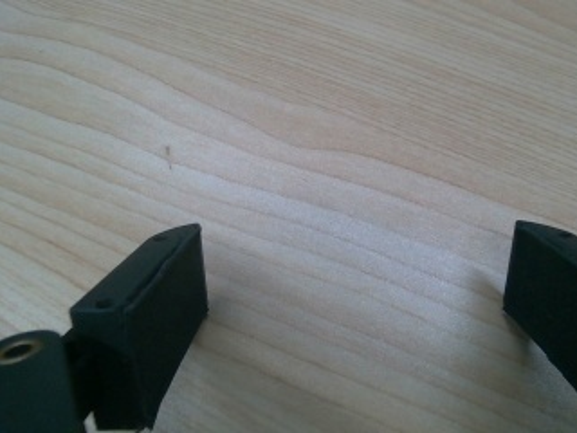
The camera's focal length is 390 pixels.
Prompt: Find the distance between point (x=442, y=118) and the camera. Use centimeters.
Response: 12.8 centimeters

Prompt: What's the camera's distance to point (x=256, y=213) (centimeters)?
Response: 11.7 centimeters

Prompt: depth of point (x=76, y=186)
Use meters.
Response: 0.127 meters

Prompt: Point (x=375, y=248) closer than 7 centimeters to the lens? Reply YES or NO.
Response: NO

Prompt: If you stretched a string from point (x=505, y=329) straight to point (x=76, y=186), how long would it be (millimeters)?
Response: 130 millimeters

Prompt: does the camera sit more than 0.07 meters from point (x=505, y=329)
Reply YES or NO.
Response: YES

